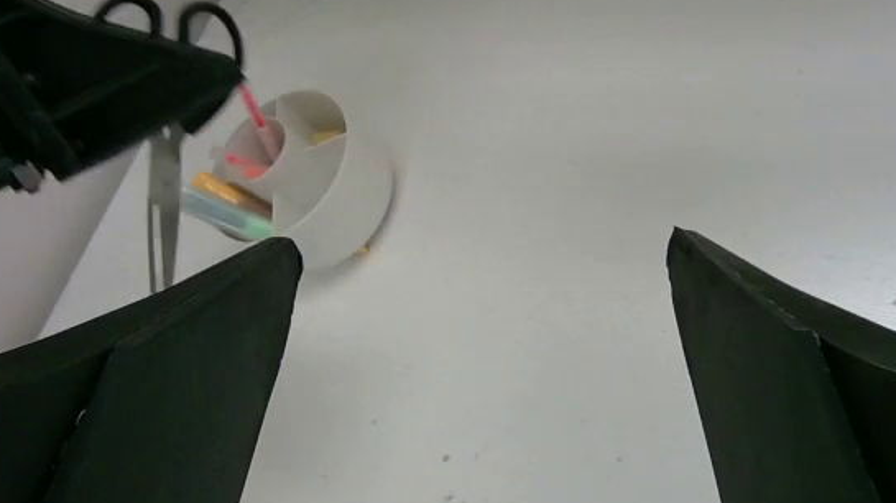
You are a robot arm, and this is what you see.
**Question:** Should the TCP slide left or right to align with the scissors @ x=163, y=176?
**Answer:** left

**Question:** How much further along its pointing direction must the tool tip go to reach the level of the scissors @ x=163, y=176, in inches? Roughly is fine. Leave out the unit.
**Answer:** 5

